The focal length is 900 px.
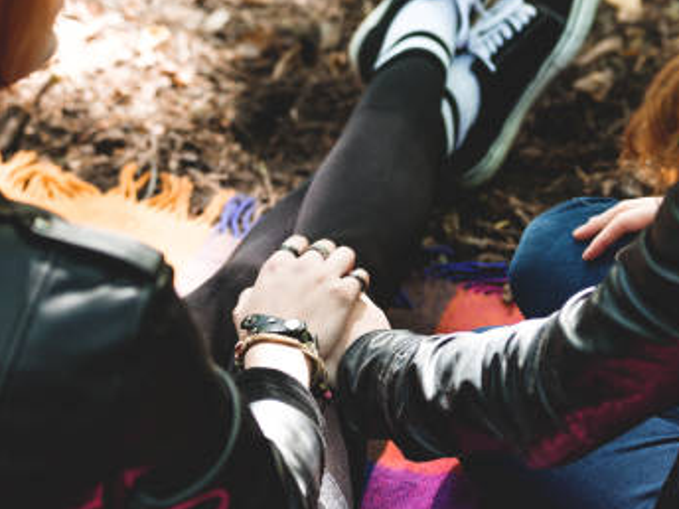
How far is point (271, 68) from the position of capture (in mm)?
2837

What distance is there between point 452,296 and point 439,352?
0.97m

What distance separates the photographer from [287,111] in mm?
2740

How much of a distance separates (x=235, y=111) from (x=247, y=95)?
0.07m

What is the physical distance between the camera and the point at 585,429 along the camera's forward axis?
119 cm

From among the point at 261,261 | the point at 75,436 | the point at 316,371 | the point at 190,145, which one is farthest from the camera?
the point at 190,145

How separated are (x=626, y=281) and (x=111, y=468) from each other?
0.63 metres

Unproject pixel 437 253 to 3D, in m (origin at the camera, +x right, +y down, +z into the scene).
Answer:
(0.27, 0.00, 2.42)

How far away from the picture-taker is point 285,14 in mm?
2971

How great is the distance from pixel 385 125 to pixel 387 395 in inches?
34.1

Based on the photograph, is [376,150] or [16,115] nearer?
[376,150]

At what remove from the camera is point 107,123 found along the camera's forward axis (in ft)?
8.94

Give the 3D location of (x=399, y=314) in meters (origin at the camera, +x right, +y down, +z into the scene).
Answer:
(0.16, 0.15, 2.30)

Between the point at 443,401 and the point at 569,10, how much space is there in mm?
1703

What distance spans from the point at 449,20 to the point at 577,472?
4.57ft

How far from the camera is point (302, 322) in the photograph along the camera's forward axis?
1.61 m

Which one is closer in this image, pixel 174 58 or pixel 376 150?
pixel 376 150

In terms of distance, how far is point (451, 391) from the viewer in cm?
134

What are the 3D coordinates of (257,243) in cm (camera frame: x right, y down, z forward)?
(-19, -3, 210)

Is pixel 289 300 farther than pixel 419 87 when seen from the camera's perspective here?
No

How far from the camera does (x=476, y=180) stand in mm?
2512

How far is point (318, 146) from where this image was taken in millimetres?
2666

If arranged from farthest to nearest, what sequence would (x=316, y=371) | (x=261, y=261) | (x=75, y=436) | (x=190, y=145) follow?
1. (x=190, y=145)
2. (x=261, y=261)
3. (x=316, y=371)
4. (x=75, y=436)
